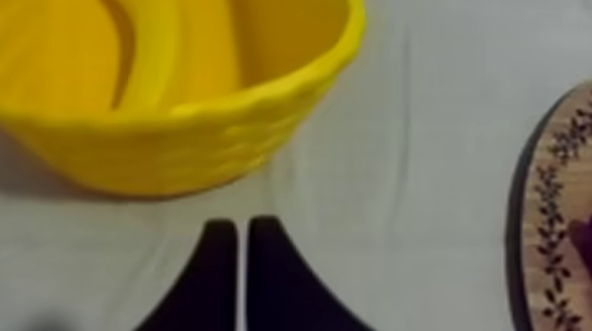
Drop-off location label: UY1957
Length of the straight line joining the banana at (150,17) and the surface at (374,190)? Roughly is fine.
=> 7in
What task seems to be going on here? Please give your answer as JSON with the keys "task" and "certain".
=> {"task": "possibly moving an item to or from the basket or the patterned board", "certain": false}
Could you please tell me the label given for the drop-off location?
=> The drop-off location label is UY1957.
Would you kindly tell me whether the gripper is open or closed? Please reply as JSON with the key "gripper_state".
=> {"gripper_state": "closed or nearly closed"}
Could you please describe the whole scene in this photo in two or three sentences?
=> A yellow basket with what looks like a banana inside sits on a pale, slightly wrinkled cloth surface. On the right is part of a round, wood-coloured board with a dark leafy pattern, with a dark purple object partly visible on it. Two black gripper fingers reach in from the bottom of the view.
